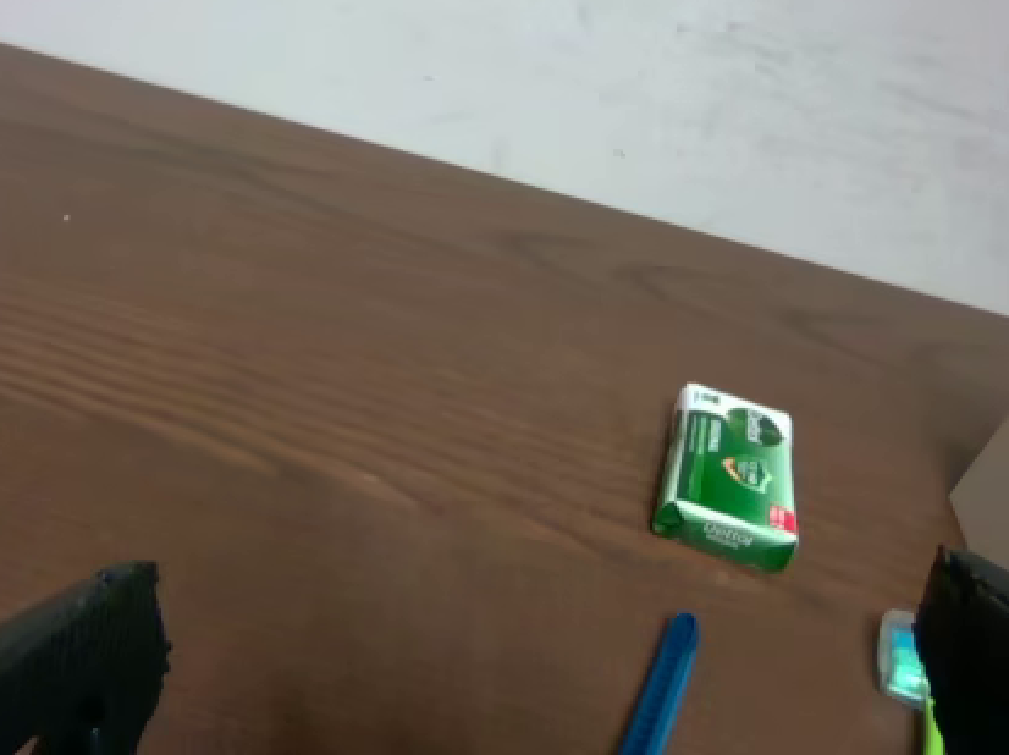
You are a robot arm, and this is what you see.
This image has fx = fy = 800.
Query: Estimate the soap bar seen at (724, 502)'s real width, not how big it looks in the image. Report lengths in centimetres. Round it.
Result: 6cm.
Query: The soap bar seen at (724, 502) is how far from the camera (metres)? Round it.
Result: 0.33m.
